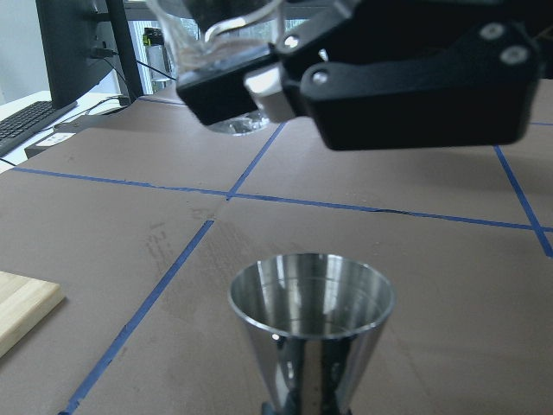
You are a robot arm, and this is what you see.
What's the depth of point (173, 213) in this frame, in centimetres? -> Depth: 54.2 centimetres.
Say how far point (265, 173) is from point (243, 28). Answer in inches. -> Roughly 19.8 inches.
